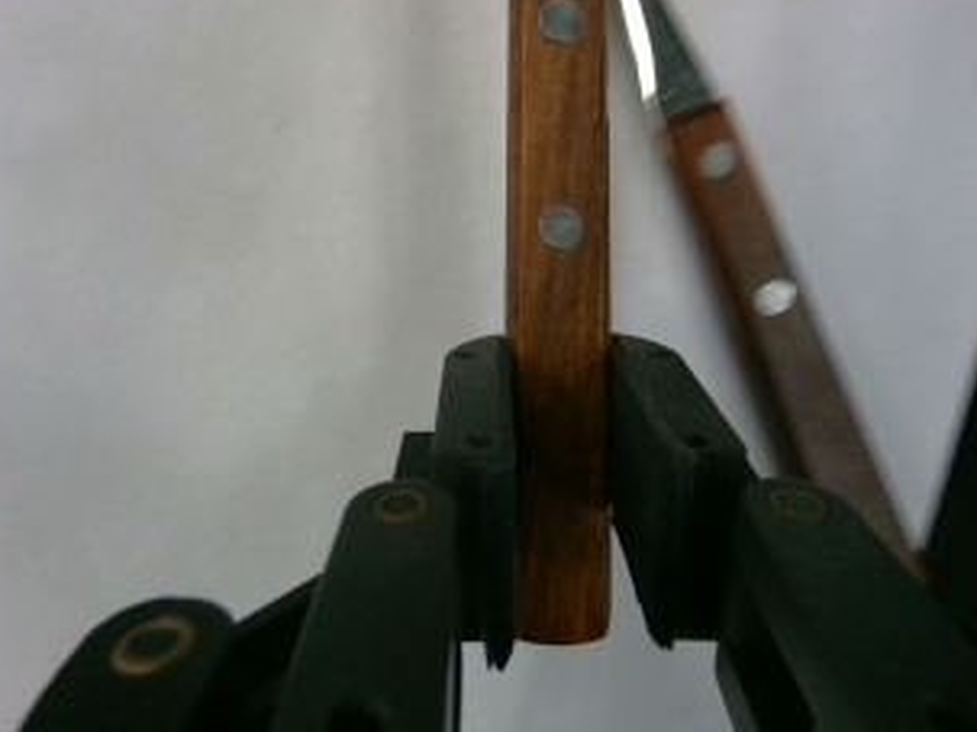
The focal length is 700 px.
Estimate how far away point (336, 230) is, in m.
0.133
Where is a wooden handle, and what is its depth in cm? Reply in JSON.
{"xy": [559, 127], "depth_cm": 8.4}
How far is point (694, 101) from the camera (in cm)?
12.8
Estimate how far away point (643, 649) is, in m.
0.136
